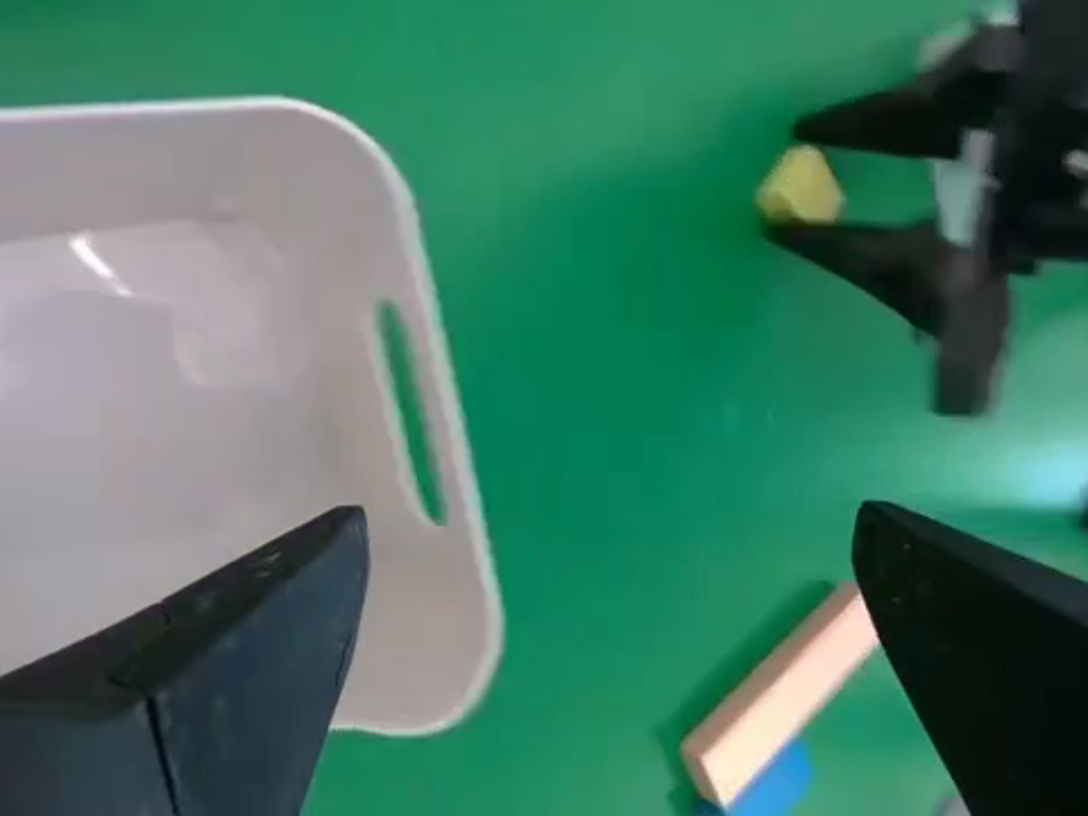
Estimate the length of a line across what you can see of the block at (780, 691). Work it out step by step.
Actual span: about 3.4 cm
Edge pixels: (757, 669), (809, 720)
Span in the image = sqrt((809 - 757)^2 + (720 - 669)^2) = 73 px
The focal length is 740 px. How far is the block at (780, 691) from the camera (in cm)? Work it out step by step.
Depth = focal length * actual span / span in the image = 740 * 3.4 / 73 = 34.5 cm
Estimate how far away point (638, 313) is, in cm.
29.9
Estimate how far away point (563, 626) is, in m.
0.287
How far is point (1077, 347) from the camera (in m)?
0.500
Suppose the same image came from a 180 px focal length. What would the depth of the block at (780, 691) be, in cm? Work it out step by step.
Depth = focal length * actual span / span in the image = 180 * 3.4 / 73 = 8.4 cm
